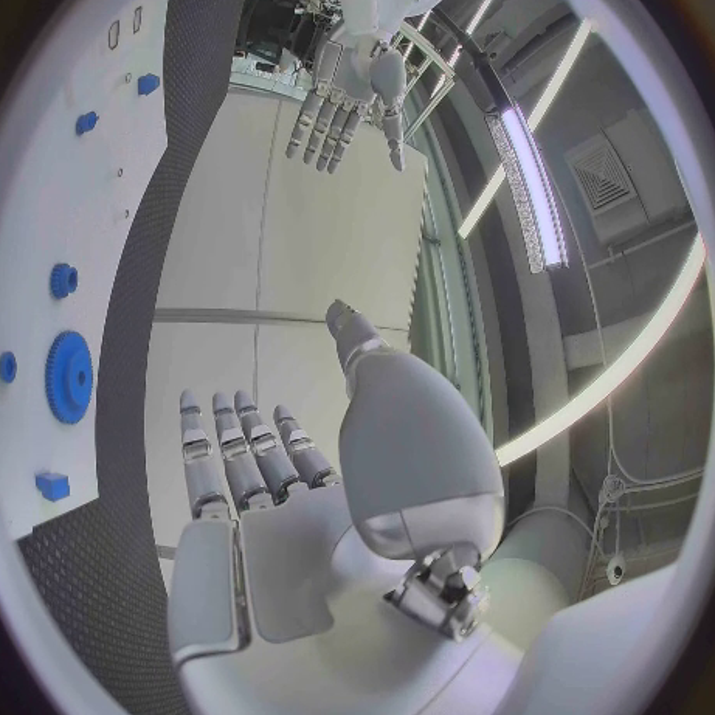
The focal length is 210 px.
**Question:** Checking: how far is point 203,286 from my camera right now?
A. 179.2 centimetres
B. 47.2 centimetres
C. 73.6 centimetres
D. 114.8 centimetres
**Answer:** C

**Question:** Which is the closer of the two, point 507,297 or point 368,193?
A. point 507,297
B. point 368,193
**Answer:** B

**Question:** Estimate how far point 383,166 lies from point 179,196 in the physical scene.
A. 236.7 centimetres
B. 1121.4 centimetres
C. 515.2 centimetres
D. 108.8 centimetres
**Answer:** D

